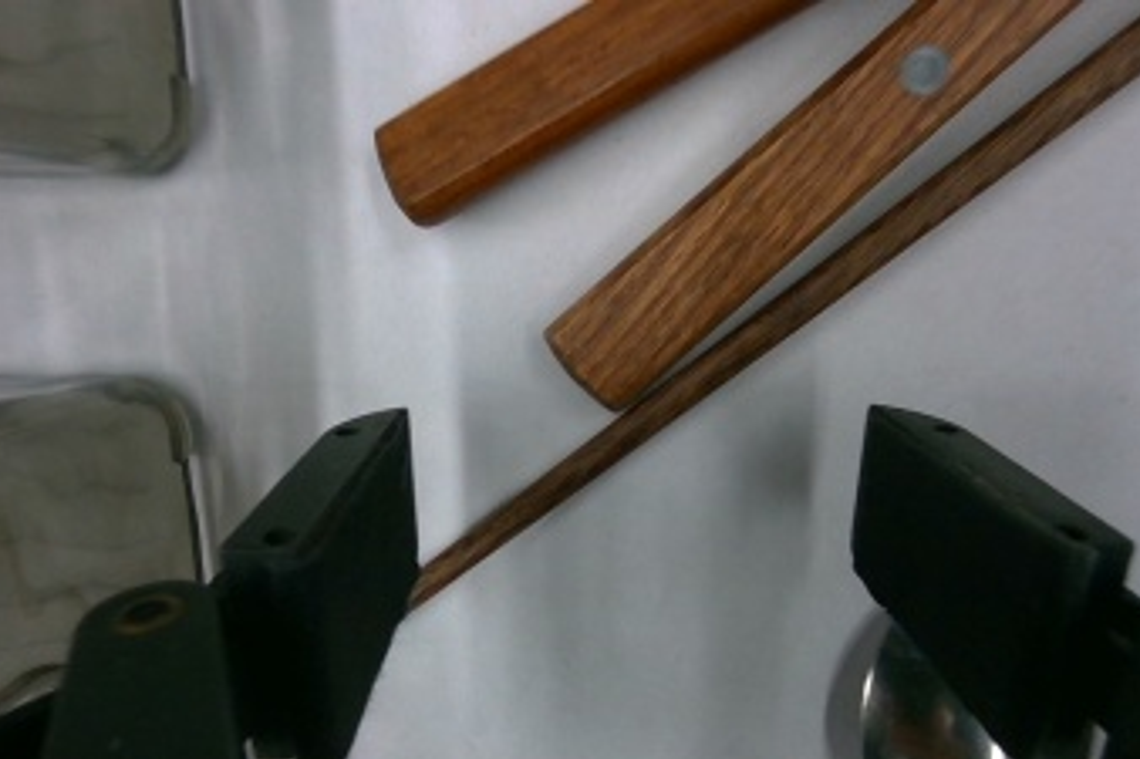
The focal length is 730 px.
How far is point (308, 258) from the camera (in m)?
0.119
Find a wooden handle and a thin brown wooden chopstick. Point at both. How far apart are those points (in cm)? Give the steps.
Wooden handle: at (703, 264), depth ≈ 10.2 cm
Thin brown wooden chopstick: at (1107, 75), depth ≈ 10.2 cm
Gap across the image ≈ 6.3 cm
Depth gap = 10.2 - 10.2 = 0.0 cm
Straight-line distance = sqrt(gap across the image^2 + depth gap^2) = sqrt(6.3^2 + 0.0^2) = 6.3 cm
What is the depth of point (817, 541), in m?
0.120
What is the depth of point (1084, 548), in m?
0.062
